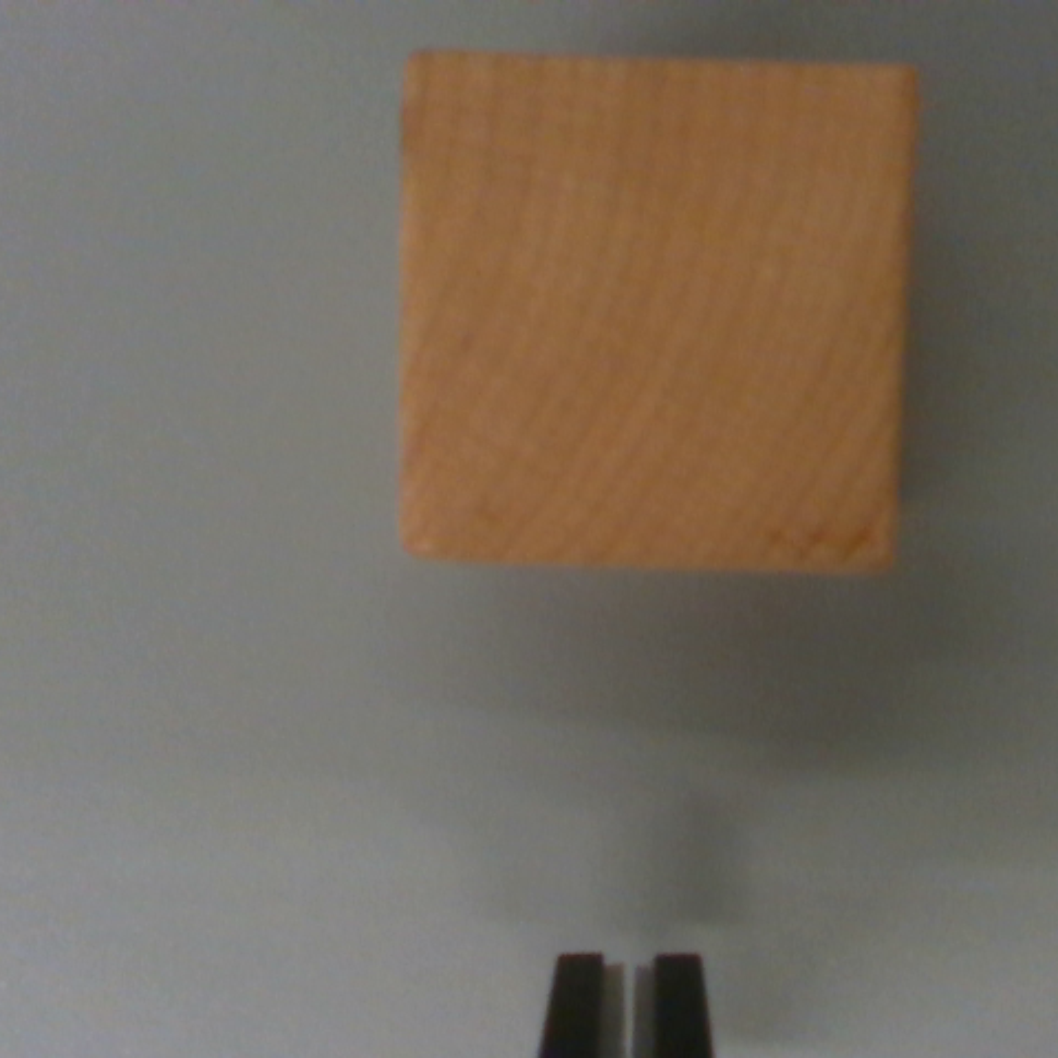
Operator: Please work out how wide the light wooden cube at 655,247 is. I need it in m. Format: JSON
Robot: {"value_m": 0.044}
Operator: I'd like the distance from the camera to the light wooden cube at 655,247. I need it in m. Format: JSON
Robot: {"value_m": 0.116}
